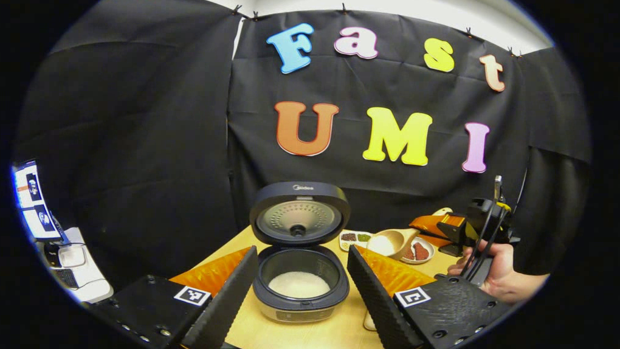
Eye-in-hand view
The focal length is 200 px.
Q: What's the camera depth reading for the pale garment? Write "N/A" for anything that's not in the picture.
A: N/A
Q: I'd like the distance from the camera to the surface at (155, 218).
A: 650 millimetres.
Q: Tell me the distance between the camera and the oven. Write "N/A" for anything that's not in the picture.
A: N/A
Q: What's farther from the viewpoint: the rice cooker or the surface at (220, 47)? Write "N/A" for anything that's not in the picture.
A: The surface at (220, 47).
